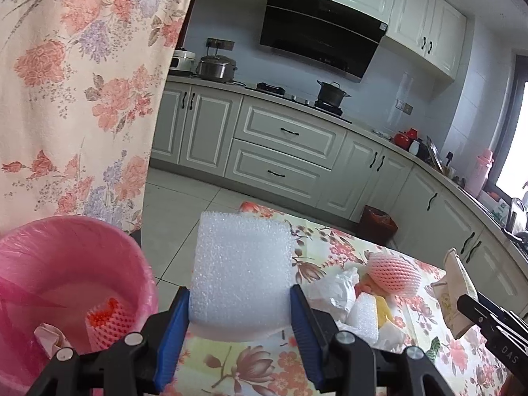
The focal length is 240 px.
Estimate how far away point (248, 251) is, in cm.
12.6
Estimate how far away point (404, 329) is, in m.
0.343
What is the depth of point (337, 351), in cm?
6.9
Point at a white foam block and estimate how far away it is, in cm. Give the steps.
Position in the image: (242, 282)
Edge pixels: (193, 274), (293, 282)
Size in pixels = √((293 - 193)² + (282 - 274)²) = 100 px
Real size ≈ 5.1 cm
Depth = focal length · real size / size in pixels = 240 · 5.1 / 100 = 12.2 cm
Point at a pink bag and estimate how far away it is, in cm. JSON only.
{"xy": [55, 267], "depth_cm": 29.3}
